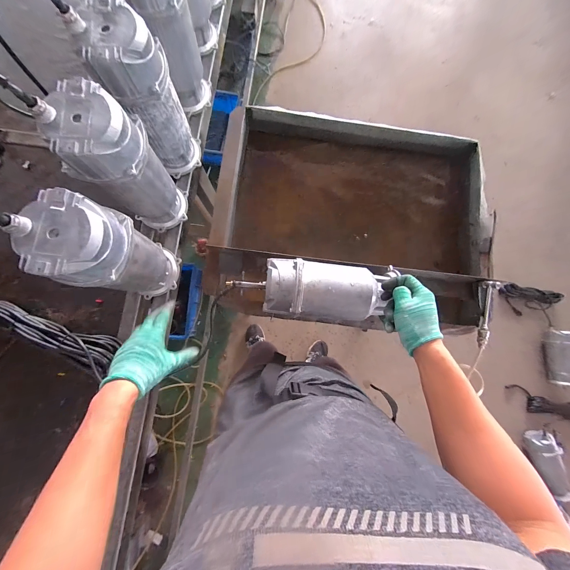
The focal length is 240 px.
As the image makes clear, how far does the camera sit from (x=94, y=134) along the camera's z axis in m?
0.347

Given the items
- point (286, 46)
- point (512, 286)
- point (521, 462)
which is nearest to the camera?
point (521, 462)

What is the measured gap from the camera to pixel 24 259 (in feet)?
1.039

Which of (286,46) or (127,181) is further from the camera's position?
(286,46)

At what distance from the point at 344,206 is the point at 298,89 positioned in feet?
4.863

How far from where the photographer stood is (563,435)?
1509 mm

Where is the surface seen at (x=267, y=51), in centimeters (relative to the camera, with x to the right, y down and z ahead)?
(-12.2, -162.6, 167.5)

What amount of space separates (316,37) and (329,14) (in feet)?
0.714

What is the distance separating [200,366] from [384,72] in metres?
2.339

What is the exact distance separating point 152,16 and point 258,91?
1.405 metres

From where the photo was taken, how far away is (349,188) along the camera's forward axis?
2.526 ft

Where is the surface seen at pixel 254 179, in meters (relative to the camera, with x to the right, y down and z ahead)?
(-0.098, -0.339, 0.776)

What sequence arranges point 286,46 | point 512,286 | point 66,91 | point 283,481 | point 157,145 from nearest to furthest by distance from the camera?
point 283,481 → point 66,91 → point 157,145 → point 512,286 → point 286,46

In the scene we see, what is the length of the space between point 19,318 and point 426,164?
116.9cm

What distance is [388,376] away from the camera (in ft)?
4.409

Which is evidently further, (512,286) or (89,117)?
(512,286)

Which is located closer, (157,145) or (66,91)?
(66,91)

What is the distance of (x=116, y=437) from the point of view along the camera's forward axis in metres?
0.341

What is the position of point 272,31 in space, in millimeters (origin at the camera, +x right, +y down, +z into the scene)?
(-85, -1759, 1671)

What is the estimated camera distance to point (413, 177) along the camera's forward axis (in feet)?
2.613

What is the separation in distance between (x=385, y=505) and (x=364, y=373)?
1310 mm

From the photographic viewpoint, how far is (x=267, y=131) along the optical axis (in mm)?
730

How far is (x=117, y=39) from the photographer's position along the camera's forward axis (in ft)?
1.199
